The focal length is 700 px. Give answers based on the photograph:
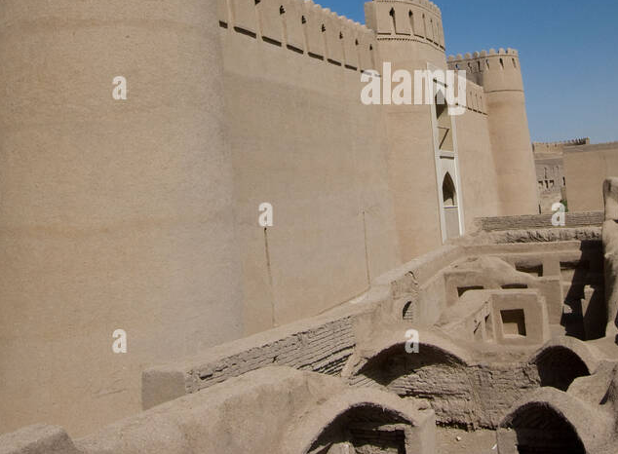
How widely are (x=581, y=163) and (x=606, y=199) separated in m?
4.56

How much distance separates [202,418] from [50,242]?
338 cm

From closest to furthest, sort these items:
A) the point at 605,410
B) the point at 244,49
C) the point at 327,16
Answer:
the point at 605,410, the point at 244,49, the point at 327,16

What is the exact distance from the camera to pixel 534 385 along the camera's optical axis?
7127 mm

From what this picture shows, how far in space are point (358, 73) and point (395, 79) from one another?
1.87 metres

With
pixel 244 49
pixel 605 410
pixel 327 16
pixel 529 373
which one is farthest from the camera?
pixel 327 16

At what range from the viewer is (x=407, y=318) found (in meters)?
10.2

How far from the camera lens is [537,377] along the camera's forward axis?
7109 millimetres

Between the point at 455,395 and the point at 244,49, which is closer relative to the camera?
the point at 455,395

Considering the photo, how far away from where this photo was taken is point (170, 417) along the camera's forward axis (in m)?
4.97

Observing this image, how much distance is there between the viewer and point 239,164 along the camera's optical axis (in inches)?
433

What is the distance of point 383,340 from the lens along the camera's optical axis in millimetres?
8136

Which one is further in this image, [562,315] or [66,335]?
[562,315]

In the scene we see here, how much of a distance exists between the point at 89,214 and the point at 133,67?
1.60 meters

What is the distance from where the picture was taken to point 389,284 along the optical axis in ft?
33.0

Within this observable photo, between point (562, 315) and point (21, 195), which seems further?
point (562, 315)

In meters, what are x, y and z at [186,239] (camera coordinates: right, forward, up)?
(-1.28, 7.89, -0.11)

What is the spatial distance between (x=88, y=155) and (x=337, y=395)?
3559mm

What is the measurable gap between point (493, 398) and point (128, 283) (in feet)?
13.0

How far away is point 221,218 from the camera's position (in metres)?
8.36

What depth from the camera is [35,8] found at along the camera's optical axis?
24.9 ft

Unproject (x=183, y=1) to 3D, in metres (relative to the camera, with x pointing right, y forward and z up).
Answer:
(-1.43, 8.11, 2.60)

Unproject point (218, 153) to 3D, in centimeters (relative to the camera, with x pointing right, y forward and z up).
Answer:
(-104, 846, 88)
